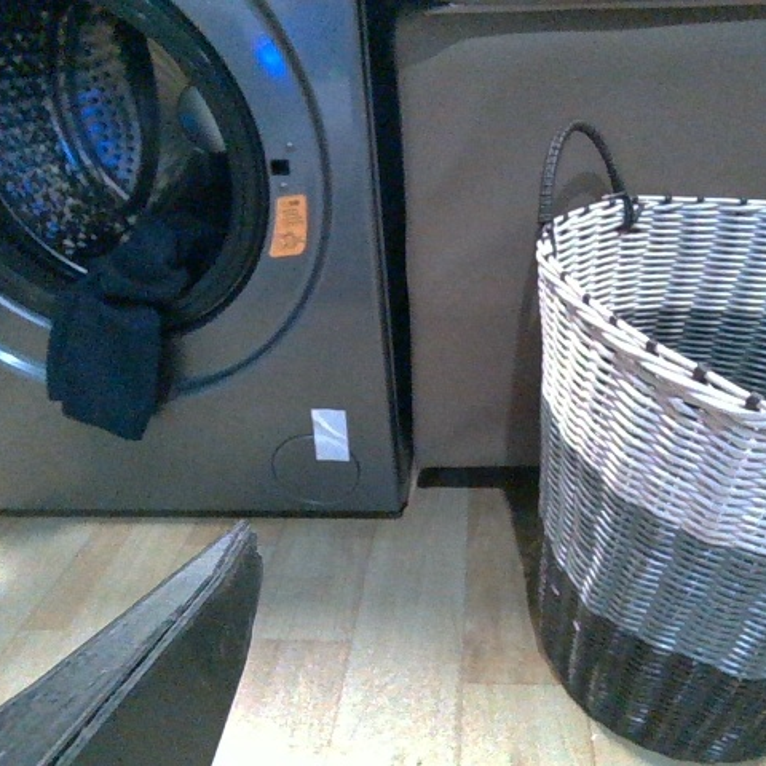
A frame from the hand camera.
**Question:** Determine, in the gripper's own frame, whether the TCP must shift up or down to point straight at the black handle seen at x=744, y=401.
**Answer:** down

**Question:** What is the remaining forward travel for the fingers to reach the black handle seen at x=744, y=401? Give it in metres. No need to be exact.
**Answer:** 0.23

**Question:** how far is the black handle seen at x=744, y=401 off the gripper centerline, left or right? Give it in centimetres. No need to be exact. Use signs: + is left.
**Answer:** -16

